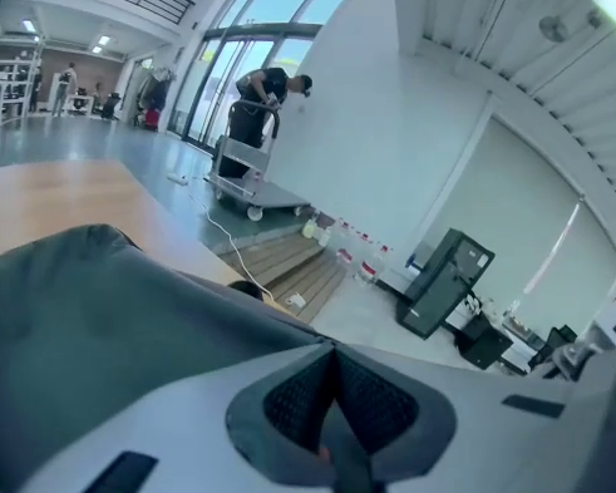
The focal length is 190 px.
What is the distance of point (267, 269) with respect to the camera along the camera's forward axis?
1.29 metres

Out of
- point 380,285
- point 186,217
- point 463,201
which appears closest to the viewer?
point 186,217

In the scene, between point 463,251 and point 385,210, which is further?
point 385,210

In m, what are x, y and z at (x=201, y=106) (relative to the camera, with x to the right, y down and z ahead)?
(-2.267, -2.874, 3.183)

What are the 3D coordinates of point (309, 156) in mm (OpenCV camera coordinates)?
(-2, -1136, 2253)

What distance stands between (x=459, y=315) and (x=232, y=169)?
10.526 feet

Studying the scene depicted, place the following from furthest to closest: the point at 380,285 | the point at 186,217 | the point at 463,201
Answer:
the point at 380,285, the point at 463,201, the point at 186,217

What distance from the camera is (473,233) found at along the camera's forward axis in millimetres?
1630

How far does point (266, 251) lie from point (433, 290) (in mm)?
1517

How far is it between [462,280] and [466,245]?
32.8cm

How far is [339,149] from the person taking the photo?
2085 millimetres

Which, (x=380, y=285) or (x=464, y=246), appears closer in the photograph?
(x=464, y=246)

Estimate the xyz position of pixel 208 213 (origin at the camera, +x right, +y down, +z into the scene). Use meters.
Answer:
(-0.764, -0.250, 1.385)

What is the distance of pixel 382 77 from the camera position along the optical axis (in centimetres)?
167.1

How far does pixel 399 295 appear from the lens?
6.948ft

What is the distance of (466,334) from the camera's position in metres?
1.76

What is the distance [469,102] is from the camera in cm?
132.7

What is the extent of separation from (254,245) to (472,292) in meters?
2.50

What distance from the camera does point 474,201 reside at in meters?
1.56

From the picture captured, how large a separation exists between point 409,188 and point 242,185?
68.09 inches

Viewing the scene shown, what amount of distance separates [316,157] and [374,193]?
0.85 m

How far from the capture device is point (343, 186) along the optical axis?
84.79 inches
